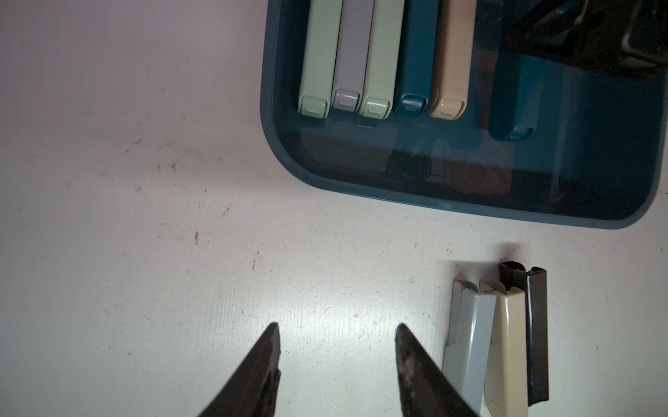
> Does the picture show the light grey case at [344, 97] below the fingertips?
No
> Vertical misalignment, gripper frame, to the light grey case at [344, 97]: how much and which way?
Up by 7.4 cm
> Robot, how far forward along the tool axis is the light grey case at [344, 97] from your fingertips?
16.3 cm
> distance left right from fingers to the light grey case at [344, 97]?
Right by 1.0 cm
